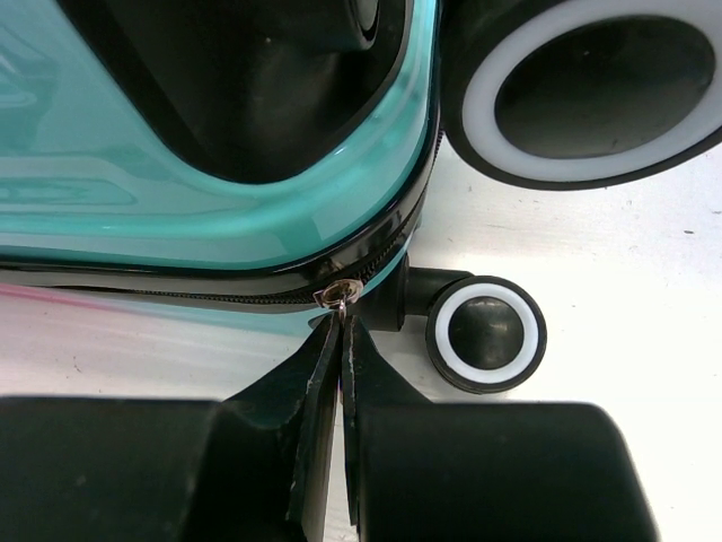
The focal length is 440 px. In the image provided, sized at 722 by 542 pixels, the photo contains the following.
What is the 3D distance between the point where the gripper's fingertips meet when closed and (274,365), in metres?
0.121

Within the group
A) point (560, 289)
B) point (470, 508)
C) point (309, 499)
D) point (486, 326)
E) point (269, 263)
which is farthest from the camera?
point (560, 289)

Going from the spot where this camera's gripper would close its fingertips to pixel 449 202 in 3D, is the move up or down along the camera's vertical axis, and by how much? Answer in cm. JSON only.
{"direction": "up", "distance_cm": 6.4}

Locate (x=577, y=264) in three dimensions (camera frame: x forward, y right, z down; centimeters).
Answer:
(25.4, 12.4, -0.8)

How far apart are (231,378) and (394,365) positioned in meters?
0.095

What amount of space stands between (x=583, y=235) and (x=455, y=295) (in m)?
0.099

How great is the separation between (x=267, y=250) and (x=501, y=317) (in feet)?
0.413

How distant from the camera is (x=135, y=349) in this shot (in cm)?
27.2

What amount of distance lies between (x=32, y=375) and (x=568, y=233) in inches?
13.49

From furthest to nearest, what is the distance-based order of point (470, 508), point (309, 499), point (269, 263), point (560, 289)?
point (560, 289)
point (269, 263)
point (309, 499)
point (470, 508)

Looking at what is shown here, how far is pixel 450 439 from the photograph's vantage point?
0.104 ft

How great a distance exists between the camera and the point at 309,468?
60mm

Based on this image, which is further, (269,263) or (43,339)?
(43,339)

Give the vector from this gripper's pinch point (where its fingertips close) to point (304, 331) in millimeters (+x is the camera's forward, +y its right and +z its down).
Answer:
(112, -28, 15)

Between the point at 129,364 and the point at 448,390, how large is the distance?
192mm

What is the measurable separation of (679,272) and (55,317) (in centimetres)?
38.3

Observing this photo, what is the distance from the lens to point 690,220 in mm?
254

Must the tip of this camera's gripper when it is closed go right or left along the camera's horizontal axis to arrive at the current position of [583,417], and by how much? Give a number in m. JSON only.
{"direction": "right", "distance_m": 0.023}

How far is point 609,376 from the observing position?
22.9 cm

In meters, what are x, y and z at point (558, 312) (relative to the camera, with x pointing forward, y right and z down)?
(0.245, 0.110, 0.019)

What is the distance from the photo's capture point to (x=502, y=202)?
0.900 feet

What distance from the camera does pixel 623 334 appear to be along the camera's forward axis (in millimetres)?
236

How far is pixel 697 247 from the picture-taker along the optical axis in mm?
247

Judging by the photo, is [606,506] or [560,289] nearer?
[606,506]

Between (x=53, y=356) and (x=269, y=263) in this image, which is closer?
(x=269, y=263)

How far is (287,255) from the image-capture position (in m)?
0.141

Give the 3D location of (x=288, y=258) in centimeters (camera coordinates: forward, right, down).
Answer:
(14.2, -2.3, -0.6)
